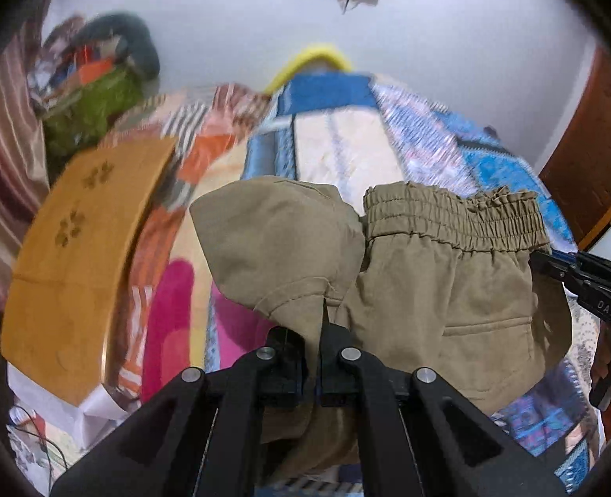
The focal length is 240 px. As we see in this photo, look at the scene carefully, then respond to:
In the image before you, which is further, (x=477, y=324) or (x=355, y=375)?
(x=477, y=324)

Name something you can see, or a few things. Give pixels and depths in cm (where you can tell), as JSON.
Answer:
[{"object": "elastic ruched waistband", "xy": [453, 220], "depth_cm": 17.5}, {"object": "khaki pants", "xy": [437, 291]}, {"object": "brown door", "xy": [583, 149]}, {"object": "wooden board", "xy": [75, 267]}]

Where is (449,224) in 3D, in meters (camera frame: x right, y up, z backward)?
(0.117, 0.019, -0.171)

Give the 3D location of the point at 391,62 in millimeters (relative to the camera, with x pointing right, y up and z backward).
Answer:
(442, 966, -926)

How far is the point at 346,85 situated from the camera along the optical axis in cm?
42.6

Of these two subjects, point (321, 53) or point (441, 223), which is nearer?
point (441, 223)

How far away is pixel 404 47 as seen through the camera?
2.765 ft

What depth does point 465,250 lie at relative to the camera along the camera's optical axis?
0.167 metres

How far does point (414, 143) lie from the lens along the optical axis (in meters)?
0.367

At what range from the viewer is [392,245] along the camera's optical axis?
151 millimetres

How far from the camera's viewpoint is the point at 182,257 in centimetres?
24.7

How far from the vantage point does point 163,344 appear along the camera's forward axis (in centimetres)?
17.6

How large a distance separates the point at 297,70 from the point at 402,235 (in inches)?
47.79

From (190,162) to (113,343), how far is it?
417 millimetres

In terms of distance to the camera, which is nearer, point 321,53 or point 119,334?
point 119,334

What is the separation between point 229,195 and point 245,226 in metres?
0.019

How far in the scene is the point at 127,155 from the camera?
0.381 meters

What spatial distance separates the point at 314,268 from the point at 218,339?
122mm
